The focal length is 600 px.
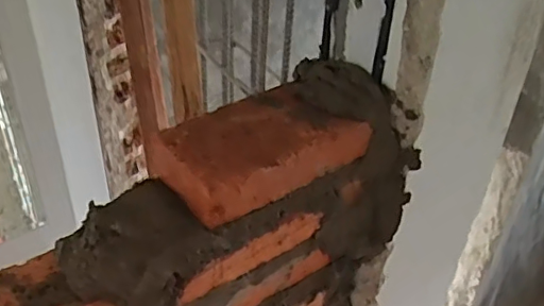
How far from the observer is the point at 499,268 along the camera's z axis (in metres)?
1.878

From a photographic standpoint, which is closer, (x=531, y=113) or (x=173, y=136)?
(x=173, y=136)

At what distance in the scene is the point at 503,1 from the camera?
0.582m

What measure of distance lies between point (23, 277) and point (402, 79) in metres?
0.368

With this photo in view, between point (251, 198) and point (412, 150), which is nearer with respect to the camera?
point (251, 198)

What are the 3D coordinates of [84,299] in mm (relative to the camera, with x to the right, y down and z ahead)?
(-148, 115, 467)

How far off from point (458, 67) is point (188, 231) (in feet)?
1.190

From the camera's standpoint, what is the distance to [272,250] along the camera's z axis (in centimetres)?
56.3

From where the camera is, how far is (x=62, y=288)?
1.554 ft

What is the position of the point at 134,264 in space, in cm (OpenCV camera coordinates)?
(-10.8, 8.7, 46.8)

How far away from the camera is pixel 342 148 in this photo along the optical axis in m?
0.549

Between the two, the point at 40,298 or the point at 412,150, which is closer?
the point at 40,298

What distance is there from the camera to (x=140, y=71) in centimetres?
122.4

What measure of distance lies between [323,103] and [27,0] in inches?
43.03

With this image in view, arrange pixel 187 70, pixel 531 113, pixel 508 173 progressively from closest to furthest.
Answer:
pixel 187 70 < pixel 531 113 < pixel 508 173

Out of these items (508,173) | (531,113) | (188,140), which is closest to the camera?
(188,140)

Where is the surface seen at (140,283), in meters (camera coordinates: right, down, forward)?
(-0.102, 0.101, 0.461)

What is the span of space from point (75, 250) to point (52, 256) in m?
0.034

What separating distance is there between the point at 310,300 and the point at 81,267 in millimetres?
286

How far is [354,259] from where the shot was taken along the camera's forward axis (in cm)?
67.3

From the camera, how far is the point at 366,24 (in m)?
0.551

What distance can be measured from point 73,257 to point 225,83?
20.10 inches

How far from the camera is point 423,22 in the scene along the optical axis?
20.17 inches
